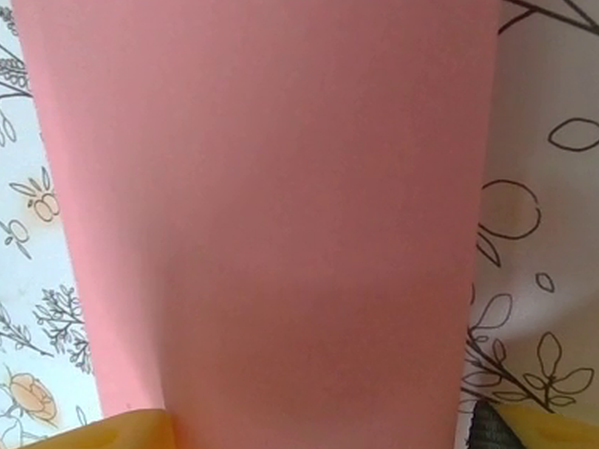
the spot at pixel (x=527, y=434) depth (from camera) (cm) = 7.7
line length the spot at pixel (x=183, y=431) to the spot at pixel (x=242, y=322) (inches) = 1.1
